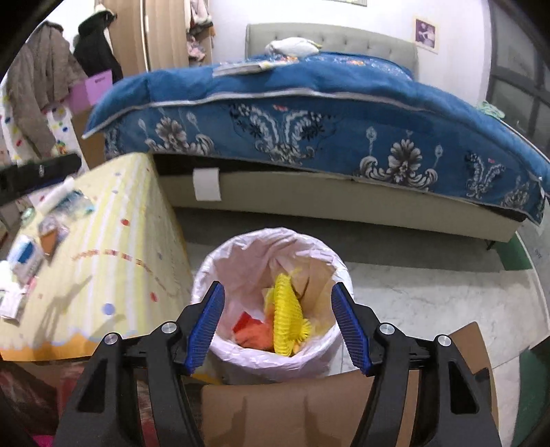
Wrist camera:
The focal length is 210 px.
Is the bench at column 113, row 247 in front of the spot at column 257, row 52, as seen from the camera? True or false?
True
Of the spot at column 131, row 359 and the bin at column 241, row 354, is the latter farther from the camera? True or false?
True
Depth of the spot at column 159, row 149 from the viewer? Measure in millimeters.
508 mm
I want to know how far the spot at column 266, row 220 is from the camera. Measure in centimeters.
83.8 cm
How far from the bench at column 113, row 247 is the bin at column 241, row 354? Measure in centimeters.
22.9 cm
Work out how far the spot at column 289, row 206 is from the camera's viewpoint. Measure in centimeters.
63.8 cm
